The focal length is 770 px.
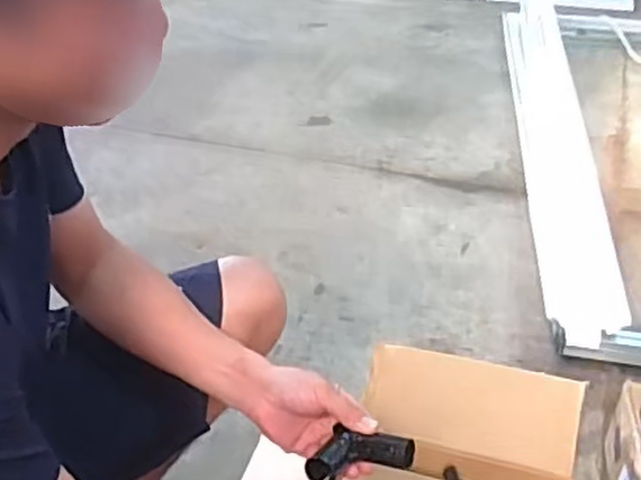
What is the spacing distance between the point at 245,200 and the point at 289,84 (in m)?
0.967

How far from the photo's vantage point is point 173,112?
8.045ft

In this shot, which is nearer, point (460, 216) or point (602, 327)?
point (602, 327)

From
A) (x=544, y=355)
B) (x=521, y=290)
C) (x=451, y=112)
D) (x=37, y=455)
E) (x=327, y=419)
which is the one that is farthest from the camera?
(x=451, y=112)

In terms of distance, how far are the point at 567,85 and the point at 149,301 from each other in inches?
73.77

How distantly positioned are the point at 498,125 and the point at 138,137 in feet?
3.652

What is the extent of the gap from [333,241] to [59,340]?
1031mm

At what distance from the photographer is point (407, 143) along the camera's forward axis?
2.348m

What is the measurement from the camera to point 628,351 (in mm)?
1298

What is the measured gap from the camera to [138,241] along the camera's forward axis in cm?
191.7

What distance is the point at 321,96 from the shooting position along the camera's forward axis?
2781 millimetres

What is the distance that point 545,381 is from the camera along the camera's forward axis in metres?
1.120

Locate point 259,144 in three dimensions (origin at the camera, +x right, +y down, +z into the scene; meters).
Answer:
(-0.197, -0.300, 2.427)

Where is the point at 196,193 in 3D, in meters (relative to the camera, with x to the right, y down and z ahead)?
(-0.345, -0.127, 2.097)

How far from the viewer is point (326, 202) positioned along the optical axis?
206.1 cm

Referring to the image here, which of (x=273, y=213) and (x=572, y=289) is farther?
(x=273, y=213)

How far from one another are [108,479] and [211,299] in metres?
0.234

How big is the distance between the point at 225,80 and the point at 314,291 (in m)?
1.208

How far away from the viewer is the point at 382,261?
5.752 feet

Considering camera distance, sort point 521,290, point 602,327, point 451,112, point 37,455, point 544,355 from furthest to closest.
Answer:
point 451,112, point 521,290, point 544,355, point 602,327, point 37,455

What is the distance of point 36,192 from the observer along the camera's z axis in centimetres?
69.6

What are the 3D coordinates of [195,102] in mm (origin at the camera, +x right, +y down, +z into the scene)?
(-413, -447, 2502)

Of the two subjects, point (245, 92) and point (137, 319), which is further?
point (245, 92)
